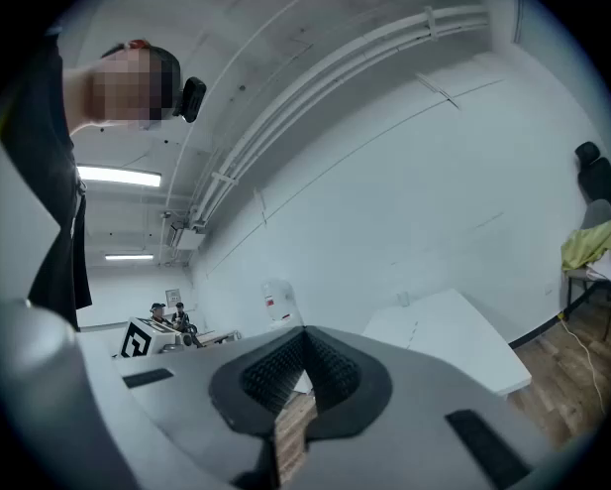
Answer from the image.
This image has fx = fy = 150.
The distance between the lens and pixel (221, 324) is 2.8 m.
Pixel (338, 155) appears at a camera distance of 1.3 m.
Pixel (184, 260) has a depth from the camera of 4.0 m.
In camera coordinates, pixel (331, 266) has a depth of 1.4 m.
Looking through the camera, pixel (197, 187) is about 2.1 m away.
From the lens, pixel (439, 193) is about 0.8 m away.
